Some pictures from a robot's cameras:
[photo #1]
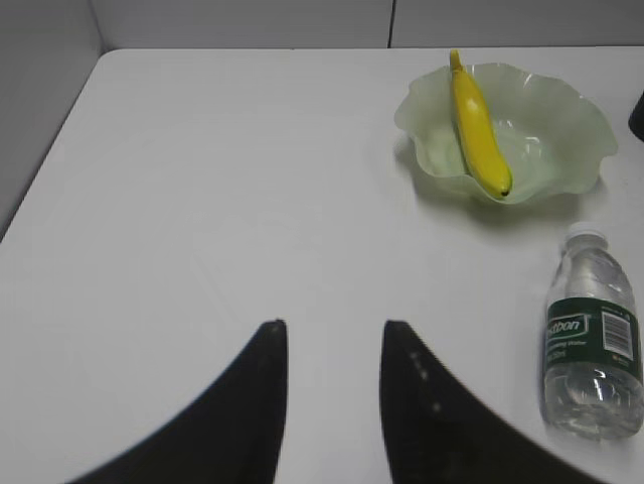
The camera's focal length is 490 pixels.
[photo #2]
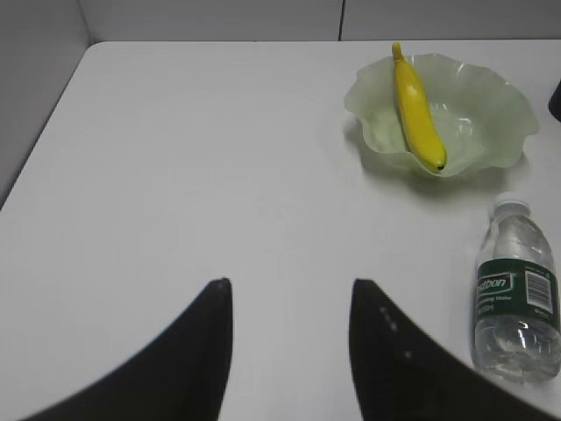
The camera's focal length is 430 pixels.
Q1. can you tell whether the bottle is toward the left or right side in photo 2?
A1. right

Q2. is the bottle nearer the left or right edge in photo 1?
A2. right

